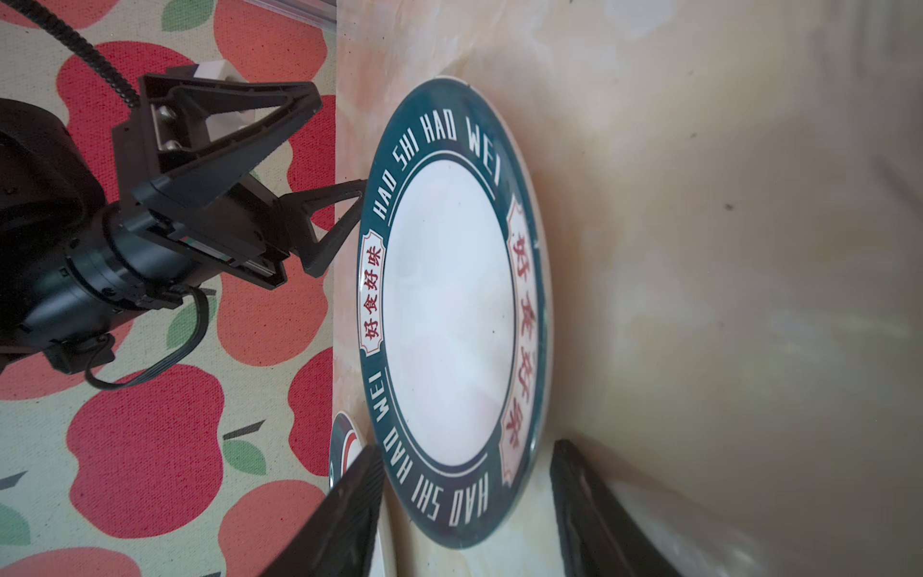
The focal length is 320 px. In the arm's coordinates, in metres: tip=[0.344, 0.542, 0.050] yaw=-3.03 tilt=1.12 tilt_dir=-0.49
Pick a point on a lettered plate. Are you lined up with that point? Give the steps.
Lettered plate: pixel (453, 291)
Spot straight below the gripper: (501, 448)
Gap right in the image ≈ -0.043 m
Gap up in the image ≈ 0.048 m
Image right, in the arm's axes = (cos(yaw), sin(yaw)) = (cos(-3.03), sin(-3.03)) = (-0.994, -0.111)
Image up, in the arm's axes = (-sin(yaw), cos(yaw)) = (0.111, -0.994)
Move = gap right * image right + gap up * image up = -0.043 * (-0.994, -0.111) + 0.048 * (0.111, -0.994) = (0.048, -0.043) m
Goal = tip + move = (0.344, 0.542) + (0.048, -0.043) = (0.392, 0.499) m
Distance to move = sqrt(0.048^2 + (-0.043)^2) = 0.064 m
Lined up (within 0.02 m)? 0.064 >= 0.02, so no
